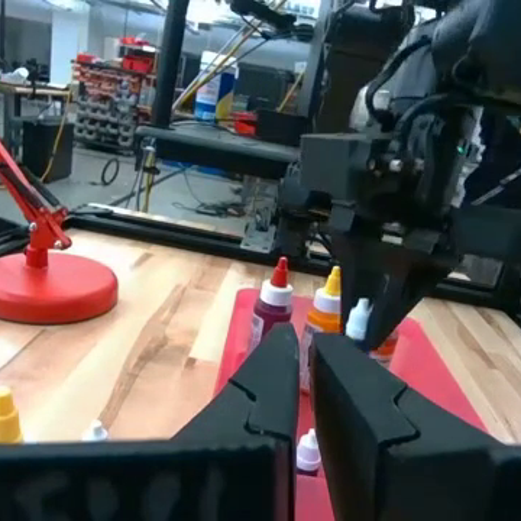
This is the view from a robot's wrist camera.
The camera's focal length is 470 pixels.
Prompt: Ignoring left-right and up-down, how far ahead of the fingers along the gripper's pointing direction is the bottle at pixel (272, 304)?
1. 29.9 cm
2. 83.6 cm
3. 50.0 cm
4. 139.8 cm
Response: 1

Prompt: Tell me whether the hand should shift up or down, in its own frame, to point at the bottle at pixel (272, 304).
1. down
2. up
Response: 1

